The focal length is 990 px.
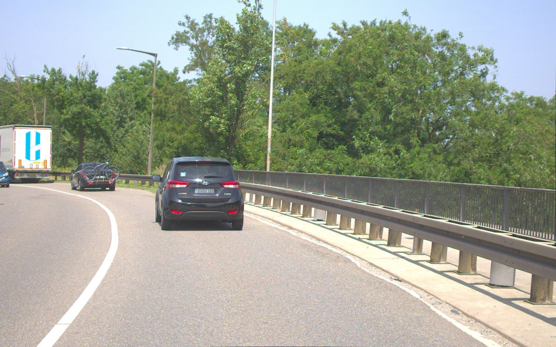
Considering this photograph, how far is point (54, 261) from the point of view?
586 inches

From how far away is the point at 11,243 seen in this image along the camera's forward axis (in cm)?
1798

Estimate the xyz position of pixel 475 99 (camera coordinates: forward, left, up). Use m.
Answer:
(43.51, -8.75, 3.07)

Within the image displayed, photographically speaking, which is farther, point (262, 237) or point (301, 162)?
point (301, 162)

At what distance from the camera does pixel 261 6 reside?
50415 millimetres

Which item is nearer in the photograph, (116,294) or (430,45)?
(116,294)

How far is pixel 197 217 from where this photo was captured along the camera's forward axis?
66.6 feet

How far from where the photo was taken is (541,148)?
140 feet

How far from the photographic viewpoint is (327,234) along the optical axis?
1957cm

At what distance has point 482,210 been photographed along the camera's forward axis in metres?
20.6

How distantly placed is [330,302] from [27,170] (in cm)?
5843

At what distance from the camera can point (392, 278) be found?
12749 mm

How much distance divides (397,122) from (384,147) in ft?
9.62

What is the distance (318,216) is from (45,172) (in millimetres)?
46065

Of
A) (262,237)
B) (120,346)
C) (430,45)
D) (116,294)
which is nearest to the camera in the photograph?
(120,346)

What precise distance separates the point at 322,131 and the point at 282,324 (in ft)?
109

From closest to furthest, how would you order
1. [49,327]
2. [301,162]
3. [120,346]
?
[120,346], [49,327], [301,162]

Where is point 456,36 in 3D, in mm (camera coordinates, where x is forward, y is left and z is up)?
(44024, -8009, 5916)

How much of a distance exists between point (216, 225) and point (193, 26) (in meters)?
34.0

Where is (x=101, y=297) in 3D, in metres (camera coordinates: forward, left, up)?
(10.92, 1.92, -1.40)

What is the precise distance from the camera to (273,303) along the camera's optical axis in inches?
413

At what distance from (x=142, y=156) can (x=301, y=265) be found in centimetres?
6161

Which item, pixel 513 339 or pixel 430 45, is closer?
pixel 513 339
